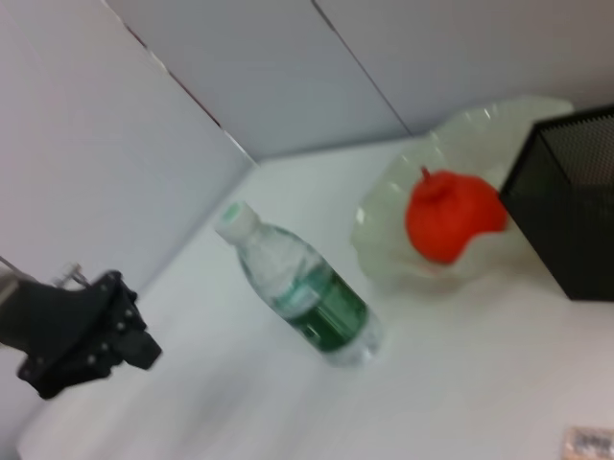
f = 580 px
<question>Camera-to-point 70,441 range? In cm, please. Just the number.</question>
<answer>74.3</answer>
<question>Camera-to-point 397,287 range? In cm, please. Just the number.</question>
<answer>54.2</answer>
<question>Camera-to-point 543,308 range? In cm, please. Just the number.</question>
<answer>42.0</answer>
<question>Camera-to-point 481,79 range? In cm, please. Just the number.</question>
<answer>61.9</answer>
<question>Camera-to-point 383,258 range? In cm, please. Just the number.</question>
<answer>52.1</answer>
<question>Camera-to-point 201,296 range? In cm, please. Just the number.</question>
<answer>80.0</answer>
